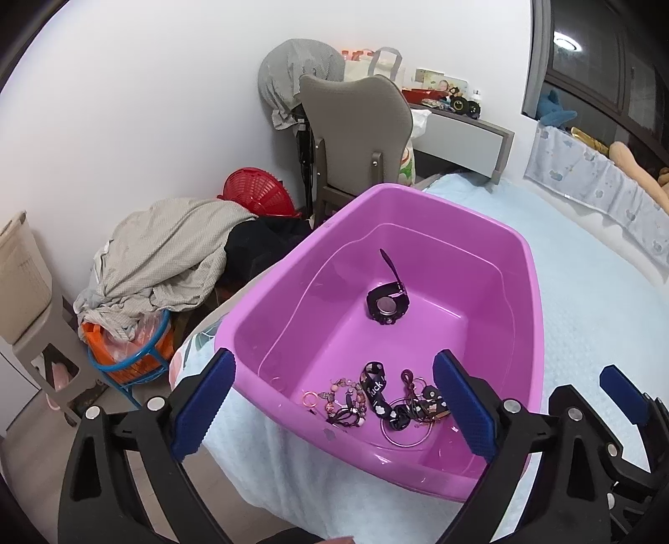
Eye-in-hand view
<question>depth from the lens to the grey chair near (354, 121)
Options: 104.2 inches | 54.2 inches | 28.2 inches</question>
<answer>28.2 inches</answer>
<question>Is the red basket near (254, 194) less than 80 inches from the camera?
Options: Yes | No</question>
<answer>Yes</answer>
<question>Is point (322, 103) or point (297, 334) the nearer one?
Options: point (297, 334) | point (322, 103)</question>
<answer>point (297, 334)</answer>
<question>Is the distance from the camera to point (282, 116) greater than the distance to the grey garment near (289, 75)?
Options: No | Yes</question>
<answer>Yes</answer>
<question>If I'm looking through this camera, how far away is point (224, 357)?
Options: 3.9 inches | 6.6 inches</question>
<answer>3.9 inches</answer>
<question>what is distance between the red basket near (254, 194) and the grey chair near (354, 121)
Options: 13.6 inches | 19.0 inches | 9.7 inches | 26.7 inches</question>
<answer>19.0 inches</answer>
